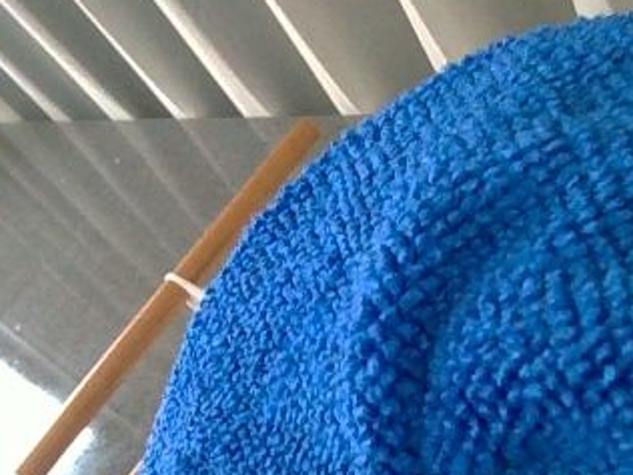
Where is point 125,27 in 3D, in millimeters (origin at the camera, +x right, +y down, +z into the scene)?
(-196, -216, 883)

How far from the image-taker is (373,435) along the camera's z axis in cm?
7.2

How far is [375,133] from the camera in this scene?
9.1 centimetres

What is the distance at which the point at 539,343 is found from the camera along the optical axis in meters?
0.06

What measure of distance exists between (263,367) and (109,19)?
0.85 meters

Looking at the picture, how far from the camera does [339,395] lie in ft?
0.26

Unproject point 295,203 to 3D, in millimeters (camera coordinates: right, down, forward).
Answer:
(-2, -4, 97)

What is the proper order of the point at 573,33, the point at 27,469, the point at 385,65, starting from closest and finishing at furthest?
the point at 573,33, the point at 27,469, the point at 385,65

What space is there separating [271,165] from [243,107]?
450 mm

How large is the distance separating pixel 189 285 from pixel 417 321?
1.171ft

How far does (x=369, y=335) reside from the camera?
0.238 feet

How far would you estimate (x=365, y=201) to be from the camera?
8.5 cm

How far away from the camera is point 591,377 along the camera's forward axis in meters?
0.06

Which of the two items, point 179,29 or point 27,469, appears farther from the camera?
point 179,29

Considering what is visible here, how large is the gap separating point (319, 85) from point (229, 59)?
3.99 inches

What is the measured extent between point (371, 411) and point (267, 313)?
27 millimetres

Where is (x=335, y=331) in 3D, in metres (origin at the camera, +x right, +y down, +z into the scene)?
(0.002, 0.010, 0.082)

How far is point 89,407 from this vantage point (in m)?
0.39

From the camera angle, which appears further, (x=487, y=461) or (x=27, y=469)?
(x=27, y=469)

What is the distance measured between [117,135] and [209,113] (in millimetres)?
164

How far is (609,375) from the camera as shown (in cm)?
6.0

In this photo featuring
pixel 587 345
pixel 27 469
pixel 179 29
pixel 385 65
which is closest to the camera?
pixel 587 345

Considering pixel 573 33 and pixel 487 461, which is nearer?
pixel 487 461
